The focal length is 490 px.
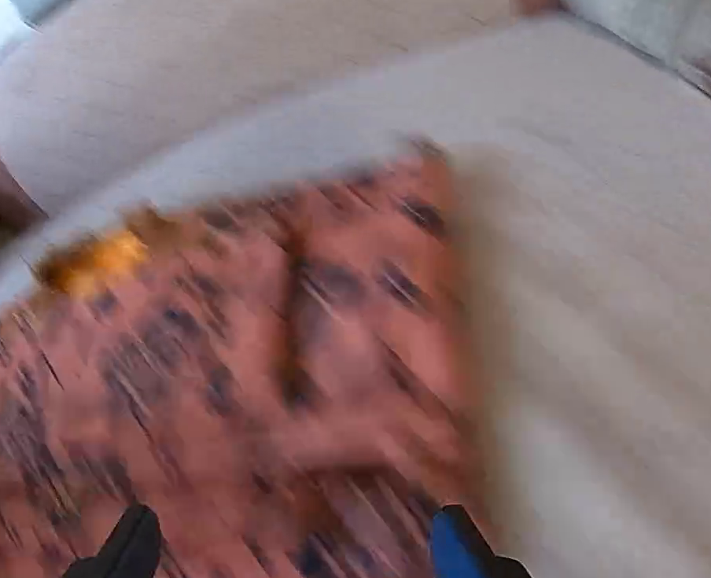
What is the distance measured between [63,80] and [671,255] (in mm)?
616

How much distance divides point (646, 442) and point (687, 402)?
0.03m

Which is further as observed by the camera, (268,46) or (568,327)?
(268,46)

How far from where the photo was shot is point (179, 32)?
0.45 metres

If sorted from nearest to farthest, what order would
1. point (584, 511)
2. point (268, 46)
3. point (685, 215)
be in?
point (584, 511) < point (685, 215) < point (268, 46)

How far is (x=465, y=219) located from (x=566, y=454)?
15.1 cm

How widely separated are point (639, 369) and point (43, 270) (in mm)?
445

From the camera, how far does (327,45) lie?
1.507ft

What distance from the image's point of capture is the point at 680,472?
16.9 centimetres

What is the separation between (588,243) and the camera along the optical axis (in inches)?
10.09

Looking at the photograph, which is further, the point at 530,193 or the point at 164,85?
the point at 164,85

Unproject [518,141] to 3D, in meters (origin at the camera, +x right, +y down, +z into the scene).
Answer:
(0.120, -0.110, 0.331)

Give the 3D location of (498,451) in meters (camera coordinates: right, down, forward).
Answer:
(0.065, 0.069, 0.199)

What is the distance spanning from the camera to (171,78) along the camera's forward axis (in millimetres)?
473

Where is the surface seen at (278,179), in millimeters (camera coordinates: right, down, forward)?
(-60, -90, 386)

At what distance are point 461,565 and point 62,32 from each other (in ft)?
2.12

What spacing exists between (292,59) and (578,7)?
0.32 meters

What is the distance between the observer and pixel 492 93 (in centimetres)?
38.2

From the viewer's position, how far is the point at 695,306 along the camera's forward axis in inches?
8.37

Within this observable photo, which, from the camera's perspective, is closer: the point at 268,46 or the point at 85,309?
the point at 85,309

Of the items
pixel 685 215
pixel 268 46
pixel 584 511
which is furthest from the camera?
pixel 268 46

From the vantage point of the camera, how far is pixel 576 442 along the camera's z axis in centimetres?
19.4

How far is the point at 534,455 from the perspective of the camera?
7.66 inches
